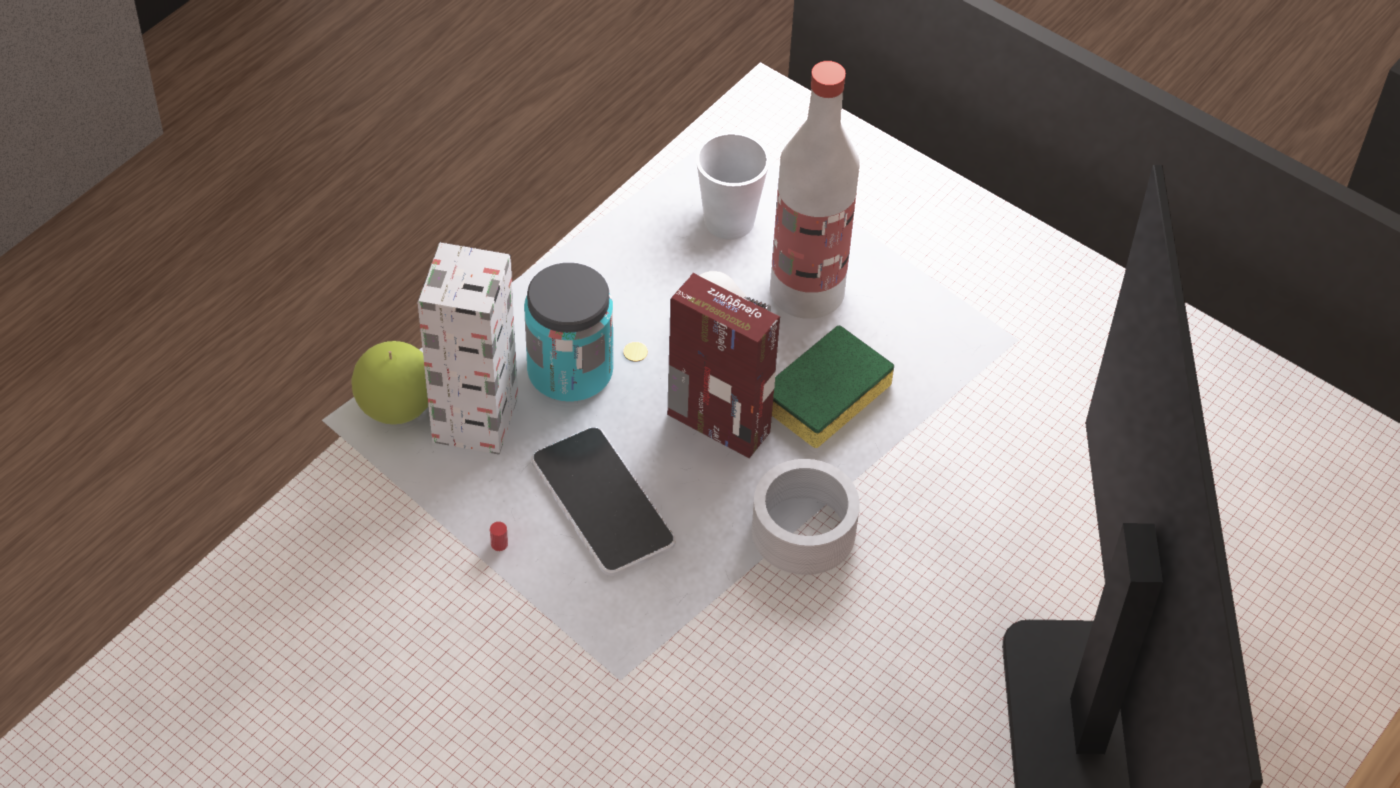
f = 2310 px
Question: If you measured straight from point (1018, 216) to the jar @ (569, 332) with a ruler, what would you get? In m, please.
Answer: 0.53 m

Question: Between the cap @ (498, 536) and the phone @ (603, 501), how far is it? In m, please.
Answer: 0.11 m

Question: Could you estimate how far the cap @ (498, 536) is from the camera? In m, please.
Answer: 2.10 m

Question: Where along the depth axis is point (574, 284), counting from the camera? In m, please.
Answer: 2.16 m

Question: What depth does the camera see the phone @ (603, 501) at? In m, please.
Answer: 2.15 m

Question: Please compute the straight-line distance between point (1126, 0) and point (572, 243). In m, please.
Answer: 1.87 m

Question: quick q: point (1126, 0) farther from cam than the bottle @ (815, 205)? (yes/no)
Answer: yes

